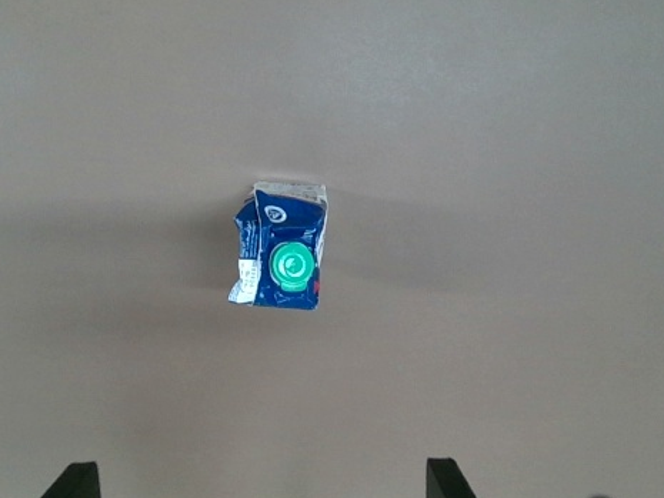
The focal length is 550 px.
For the jaws to reach the milk, they need to travel 0.1 cm to the right, 3.6 cm up and 23.7 cm forward.
